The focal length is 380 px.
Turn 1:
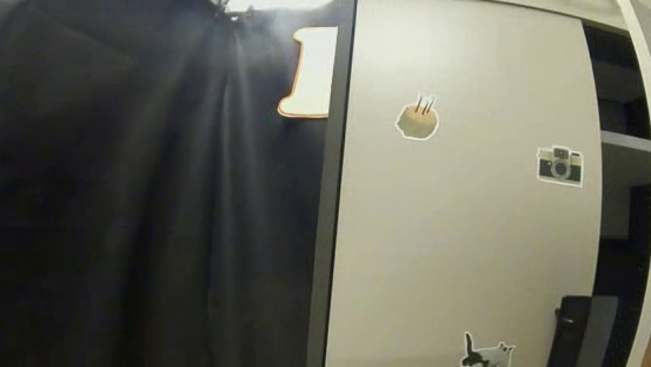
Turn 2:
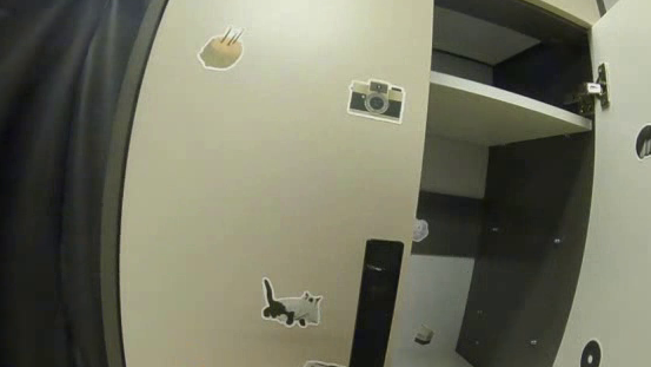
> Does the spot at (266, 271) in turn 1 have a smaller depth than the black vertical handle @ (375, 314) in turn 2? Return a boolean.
false
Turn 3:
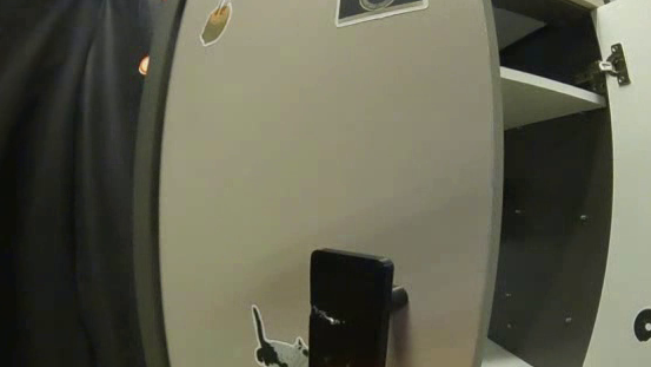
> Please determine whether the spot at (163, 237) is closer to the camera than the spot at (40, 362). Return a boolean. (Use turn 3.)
true
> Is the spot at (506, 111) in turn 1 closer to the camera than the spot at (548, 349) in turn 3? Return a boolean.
true
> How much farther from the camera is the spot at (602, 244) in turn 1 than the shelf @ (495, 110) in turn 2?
10.8 centimetres
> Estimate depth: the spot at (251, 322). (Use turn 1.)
86.8 centimetres
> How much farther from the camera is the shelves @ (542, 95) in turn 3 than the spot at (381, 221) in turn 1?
7.4 centimetres
